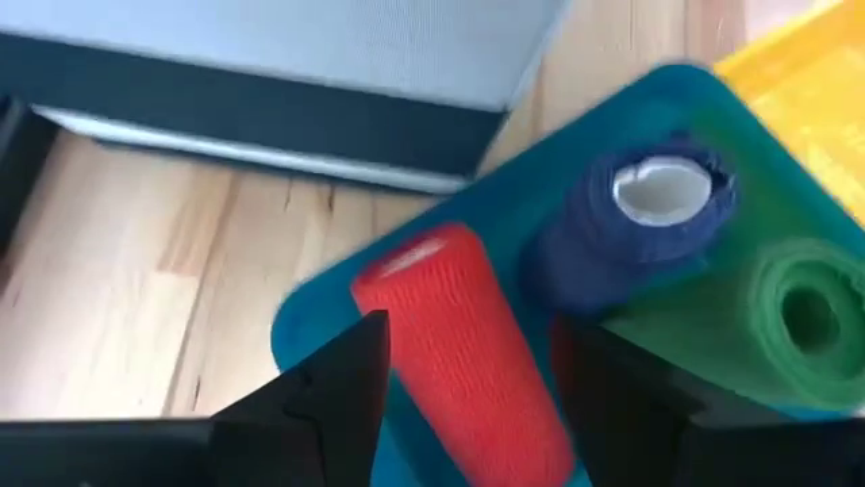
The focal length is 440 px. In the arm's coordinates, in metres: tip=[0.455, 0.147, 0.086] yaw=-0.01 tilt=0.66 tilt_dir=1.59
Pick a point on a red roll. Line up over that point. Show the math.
Red roll: pixel (465, 353)
Spot straight below the gripper: (471, 336)
Gap right in the image ≈ -0.002 m
Gap up in the image ≈ -0.005 m
Image right, in the arm's axes = (cos(yaw), sin(yaw)) = (cos(-0.01), sin(-0.01)) = (1.000, -0.010)
Image up, in the arm's axes = (-sin(yaw), cos(yaw)) = (0.010, 1.000)
Move = gap right × image right + gap up × image up = -0.002 × (1.000, -0.010) + (-0.005) × (0.010, 1.000) = (-0.002, -0.005) m
Goal = tip + move = (0.455, 0.147) + (-0.002, -0.005) = (0.453, 0.142) m
Distance to move = √((-0.002)² + (-0.005)²) = 0.005 m
Lined up already (within 0.02 m)? 0.005 < 0.02, so yes
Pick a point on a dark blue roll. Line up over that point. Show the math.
Dark blue roll: pixel (635, 222)
Spot straight below the gripper: (471, 336)
Gap right in the image ≈ 0.038 m
Gap up in the image ≈ 0.021 m
Image right, in the arm's axes = (cos(yaw), sin(yaw)) = (cos(-0.01), sin(-0.01)) = (1.000, -0.010)
Image up, in the arm's axes = (-sin(yaw), cos(yaw)) = (0.010, 1.000)
Move = gap right × image right + gap up × image up = 0.038 × (1.000, -0.010) + 0.021 × (0.010, 1.000) = (0.038, 0.021) m
Goal = tip + move = (0.455, 0.147) + (0.038, 0.021) = (0.493, 0.168) m
Distance to move = √(0.038² + 0.021²) = 0.043 m
Lined up already (within 0.02 m)? 0.043 ≥ 0.02, so no
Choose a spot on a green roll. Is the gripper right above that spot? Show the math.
Green roll: pixel (799, 318)
Spot straight below the gripper: (471, 336)
Gap right in the image ≈ 0.079 m
Gap up in the image ≈ 0.000 m
Image right, in the arm's axes = (cos(yaw), sin(yaw)) = (cos(-0.01), sin(-0.01)) = (1.000, -0.010)
Image up, in the arm's axes = (-sin(yaw), cos(yaw)) = (0.010, 1.000)
Move = gap right × image right + gap up × image up = 0.079 × (1.000, -0.010) + 0.000 × (0.010, 1.000) = (0.079, -0.001) m
Goal = tip + move = (0.455, 0.147) + (0.079, -0.001) = (0.534, 0.146) m
Distance to move = √(0.079² + (-0.001)²) = 0.079 m
Lined up (within 0.02 m)? 0.079 ≥ 0.02, so no
